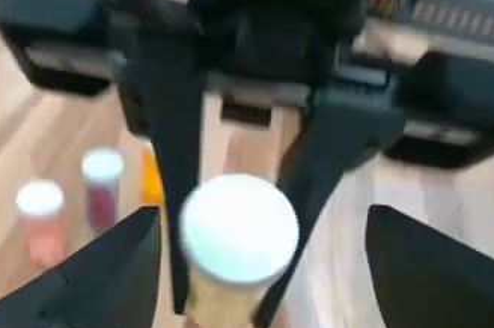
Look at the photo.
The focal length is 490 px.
Suppose the picture were reflected as in a mirror. Where would the gripper sit relative to the bottle at (39, 199), left or right? left
Suppose the robot picks up the bottle at (39, 199), then the white cap at (240, 226). Which way does its hand move between the picks, right or left? right
Suppose someone insists the bottle at (39, 199) is not closer to the camera than the white cap at (240, 226). Are they right or wrong? right
